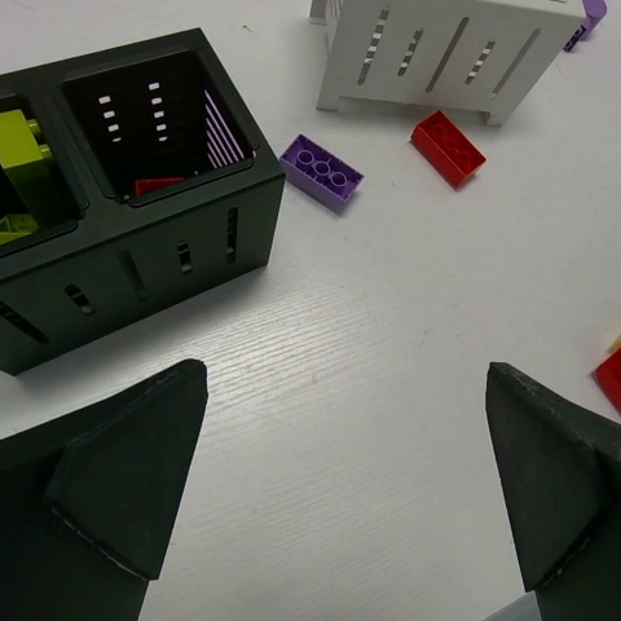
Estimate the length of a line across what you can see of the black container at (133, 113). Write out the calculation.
Physical size ≈ 16.2 cm
Edge pixels: (72, 58), (134, 320)
Size in the image = √((134 − 72)² + (320 − 58)²) = 269 px
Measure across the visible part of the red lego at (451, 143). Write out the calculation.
Physical size ≈ 4.0 cm
Edge pixels: (430, 163), (463, 133)
Size in the image = √((463 − 430)² + (163 − 133)²) = 45 px
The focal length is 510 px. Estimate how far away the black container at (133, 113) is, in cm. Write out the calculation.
Depth = focal length × physical size / size in the image = 510 × 16.2 / 269 = 30.7 cm
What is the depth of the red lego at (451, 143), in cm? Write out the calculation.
Depth = focal length × physical size / size in the image = 510 × 4.0 / 45 = 45.3 cm
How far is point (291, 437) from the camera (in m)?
0.36
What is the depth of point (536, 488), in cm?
10.5
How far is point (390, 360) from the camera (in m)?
0.40
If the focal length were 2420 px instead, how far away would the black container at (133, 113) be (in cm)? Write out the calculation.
Depth = focal length × physical size / size in the image = 2420 × 16.2 / 269 = 145.7 cm
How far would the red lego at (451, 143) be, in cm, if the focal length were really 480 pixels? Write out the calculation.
Depth = focal length × physical size / size in the image = 480 × 4.0 / 45 = 42.7 cm
